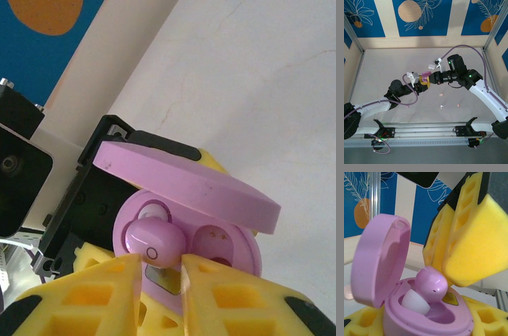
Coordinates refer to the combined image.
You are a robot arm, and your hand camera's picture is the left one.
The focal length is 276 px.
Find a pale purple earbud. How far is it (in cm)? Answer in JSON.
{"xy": [153, 241], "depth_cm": 9.2}
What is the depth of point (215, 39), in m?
0.54
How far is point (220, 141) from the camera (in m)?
0.46
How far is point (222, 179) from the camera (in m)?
0.08
